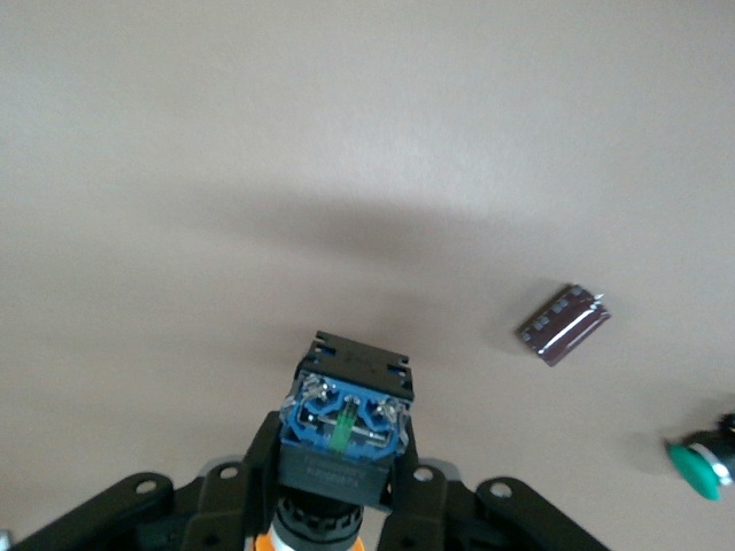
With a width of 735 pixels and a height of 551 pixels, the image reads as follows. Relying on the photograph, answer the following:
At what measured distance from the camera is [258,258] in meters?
0.310

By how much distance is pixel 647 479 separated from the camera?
12.81 inches

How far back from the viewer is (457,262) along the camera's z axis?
30.2 cm

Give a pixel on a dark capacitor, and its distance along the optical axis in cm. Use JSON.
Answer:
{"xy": [563, 325], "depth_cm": 28.3}

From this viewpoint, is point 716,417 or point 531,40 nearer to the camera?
point 531,40

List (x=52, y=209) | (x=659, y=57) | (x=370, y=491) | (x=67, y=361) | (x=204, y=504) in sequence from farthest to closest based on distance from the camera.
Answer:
(x=67, y=361), (x=52, y=209), (x=659, y=57), (x=370, y=491), (x=204, y=504)

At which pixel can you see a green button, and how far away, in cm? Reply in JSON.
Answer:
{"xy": [694, 464], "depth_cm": 30.0}

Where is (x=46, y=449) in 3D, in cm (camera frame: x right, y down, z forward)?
(-25.8, 13.7, 35.0)

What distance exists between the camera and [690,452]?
30.3 cm

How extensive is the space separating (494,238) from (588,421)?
152 millimetres

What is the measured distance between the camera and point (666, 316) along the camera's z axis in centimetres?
30.1

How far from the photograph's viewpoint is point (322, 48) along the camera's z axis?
282 mm

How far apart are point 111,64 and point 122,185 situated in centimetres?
7.8

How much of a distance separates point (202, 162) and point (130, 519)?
9.76 inches

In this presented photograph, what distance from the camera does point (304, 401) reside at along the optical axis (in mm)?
131

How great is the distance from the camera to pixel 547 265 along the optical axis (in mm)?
299

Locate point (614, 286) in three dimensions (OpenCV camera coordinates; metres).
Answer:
(0.166, 0.006, 0.299)

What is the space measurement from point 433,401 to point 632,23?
10.86 inches

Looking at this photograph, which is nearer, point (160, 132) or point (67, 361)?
point (160, 132)
